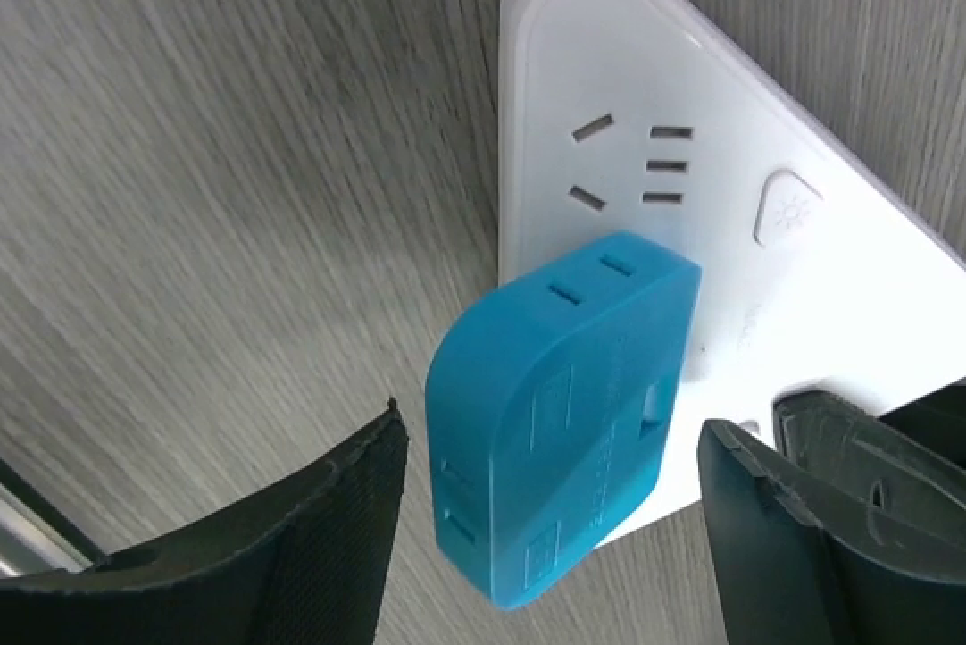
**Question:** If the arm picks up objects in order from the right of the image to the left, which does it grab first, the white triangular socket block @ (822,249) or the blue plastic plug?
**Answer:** the white triangular socket block

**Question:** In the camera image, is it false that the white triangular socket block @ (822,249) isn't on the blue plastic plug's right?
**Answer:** yes

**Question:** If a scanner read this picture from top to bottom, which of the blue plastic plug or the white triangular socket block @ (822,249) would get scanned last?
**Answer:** the blue plastic plug

